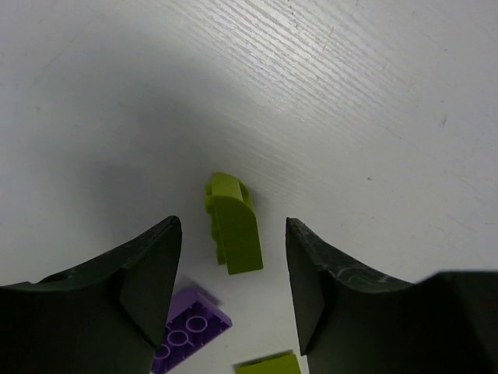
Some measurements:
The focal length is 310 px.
In the photo, the purple lego located at (191, 331) is found to the left of the gripper.
The curved yellow-green lego located at (233, 226) is located 0.3 centimeters from the end effector's fingertips.
